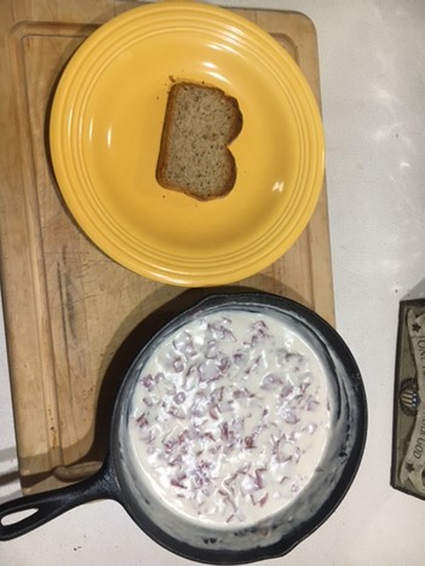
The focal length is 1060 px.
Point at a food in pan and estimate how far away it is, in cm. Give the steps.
Position in the image: (230, 416)
Opposite edges: (194, 518), (266, 315)
Size in pixels = √((266 - 194)² + (518 - 315)²) = 215 px
Real size ≈ 21.0 cm
Depth = focal length · real size / size in pixels = 1060 · 21.0 / 215 = 103.5 cm
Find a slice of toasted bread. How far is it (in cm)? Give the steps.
Position in the image: (199, 140)
Opposite edges: (196, 197), (201, 85)
Size in pixels = √((201 - 196)² + (197 - 85)²) = 112 px
Real size ≈ 11.0 cm
Depth = focal length · real size / size in pixels = 1060 · 11.0 / 112 = 104.1 cm
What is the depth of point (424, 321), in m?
1.140
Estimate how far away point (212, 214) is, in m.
1.044
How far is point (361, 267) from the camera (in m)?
1.153
